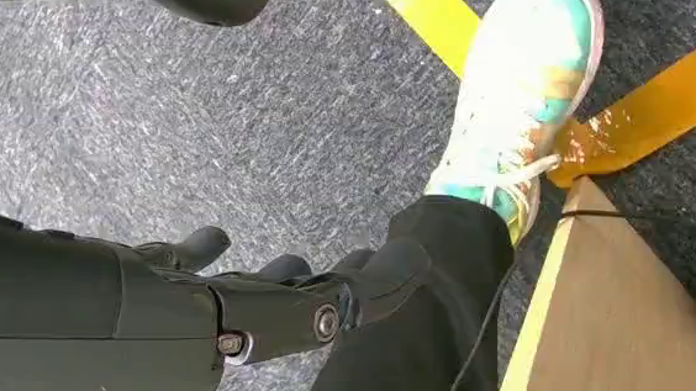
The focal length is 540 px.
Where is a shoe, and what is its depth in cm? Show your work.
Pixel: (532, 59)
Endpoints: (463, 78), (568, 119)
Size in the image = √((568 - 463)² + (119 - 78)²) = 113 px
Physical size ≈ 10.5 cm
Depth = focal length · physical size / size in the image = 540 · 10.5 / 113 = 50.2 cm
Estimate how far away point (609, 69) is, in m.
0.551
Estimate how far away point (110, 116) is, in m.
0.946
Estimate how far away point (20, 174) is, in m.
1.119
